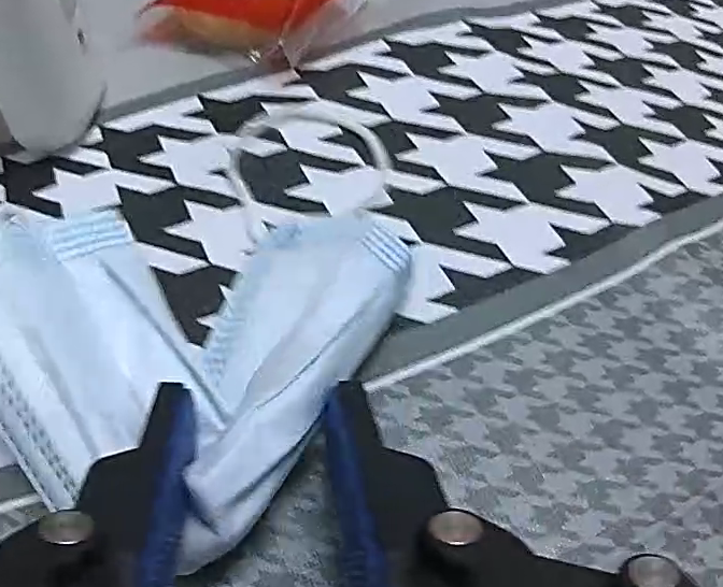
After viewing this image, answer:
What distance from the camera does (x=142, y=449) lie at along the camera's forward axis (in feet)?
0.32

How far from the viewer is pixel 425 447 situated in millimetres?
142

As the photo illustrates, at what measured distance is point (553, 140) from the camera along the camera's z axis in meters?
0.20

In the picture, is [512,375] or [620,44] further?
[620,44]

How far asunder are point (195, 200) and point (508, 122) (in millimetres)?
104

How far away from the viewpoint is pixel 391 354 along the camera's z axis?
157 mm

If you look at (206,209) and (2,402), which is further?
(206,209)

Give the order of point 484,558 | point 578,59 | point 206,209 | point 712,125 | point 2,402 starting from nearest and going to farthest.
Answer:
point 484,558 < point 2,402 < point 206,209 < point 712,125 < point 578,59

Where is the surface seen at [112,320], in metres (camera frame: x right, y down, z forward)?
(-0.053, 0.006, 0.134)

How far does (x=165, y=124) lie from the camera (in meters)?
0.21

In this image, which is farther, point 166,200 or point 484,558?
point 166,200

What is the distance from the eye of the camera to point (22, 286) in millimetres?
127

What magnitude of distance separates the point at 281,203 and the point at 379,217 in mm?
28

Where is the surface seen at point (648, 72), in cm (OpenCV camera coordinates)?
(11.5, -8.2, 23.2)

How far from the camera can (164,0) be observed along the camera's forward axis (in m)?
0.23

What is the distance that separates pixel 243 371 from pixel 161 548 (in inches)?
2.06

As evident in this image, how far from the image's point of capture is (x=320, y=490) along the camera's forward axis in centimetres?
13.6

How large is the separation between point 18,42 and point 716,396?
8.50 inches

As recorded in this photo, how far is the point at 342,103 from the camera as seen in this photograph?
21.5cm

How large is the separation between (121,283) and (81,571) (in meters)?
0.08

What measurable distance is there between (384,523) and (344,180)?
124mm

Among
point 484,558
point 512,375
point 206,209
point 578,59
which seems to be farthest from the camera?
point 578,59

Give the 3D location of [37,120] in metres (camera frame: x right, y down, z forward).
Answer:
(-0.103, -0.055, 0.188)
